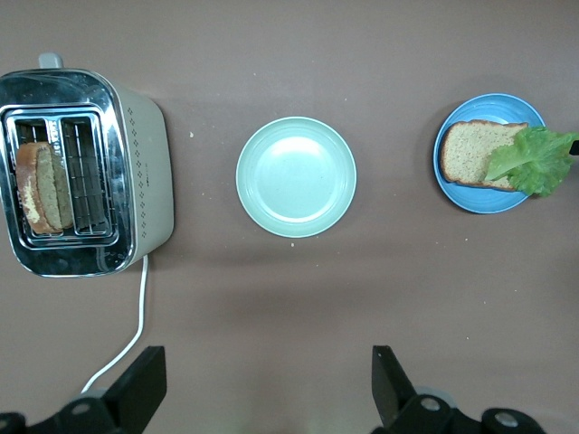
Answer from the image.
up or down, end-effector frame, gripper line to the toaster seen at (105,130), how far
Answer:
It's 0.146 m up.
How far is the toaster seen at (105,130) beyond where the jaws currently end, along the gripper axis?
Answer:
About 0.253 m along the axis.
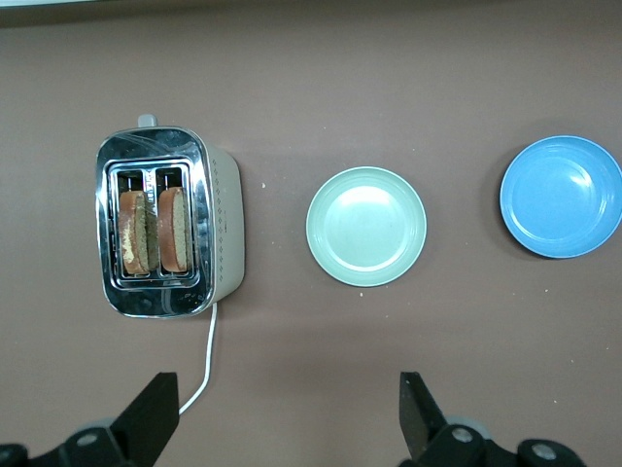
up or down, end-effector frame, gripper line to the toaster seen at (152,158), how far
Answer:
It's 0.136 m up.
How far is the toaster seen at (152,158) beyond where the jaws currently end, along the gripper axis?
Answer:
About 0.325 m along the axis.
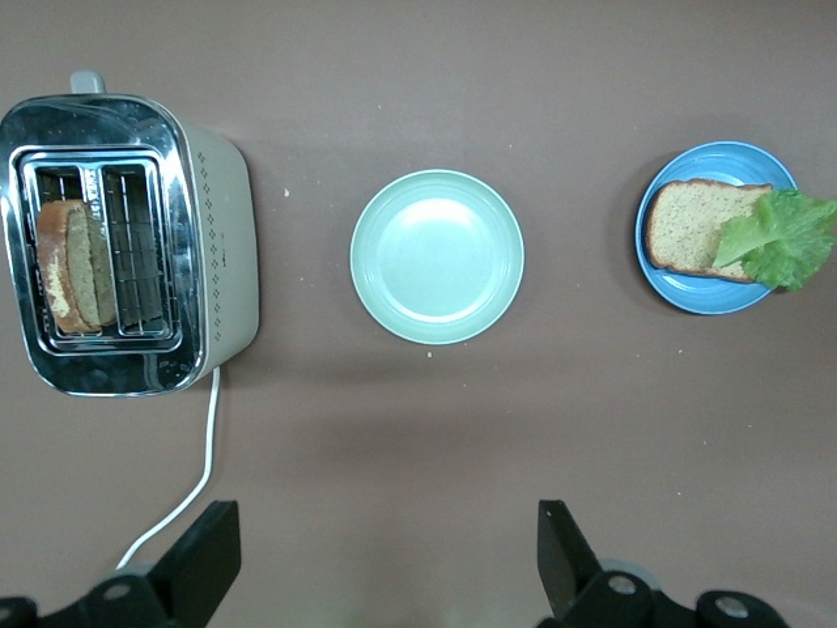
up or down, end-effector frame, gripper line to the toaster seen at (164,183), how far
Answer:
It's 0.150 m up.
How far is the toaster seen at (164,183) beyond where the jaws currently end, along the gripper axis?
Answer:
About 0.252 m along the axis.
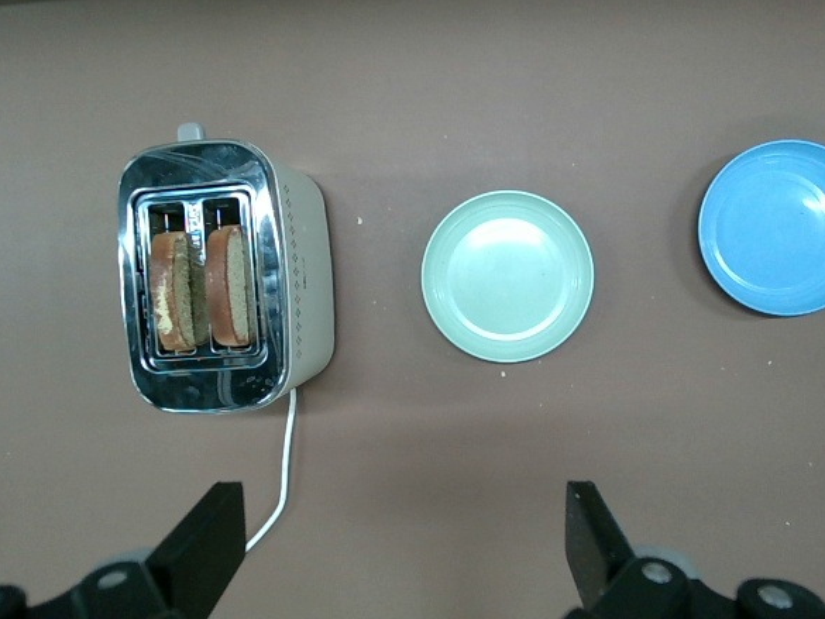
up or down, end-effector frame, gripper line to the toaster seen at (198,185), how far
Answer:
It's 0.125 m up.
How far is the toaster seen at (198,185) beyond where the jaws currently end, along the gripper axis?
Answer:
About 0.334 m along the axis.
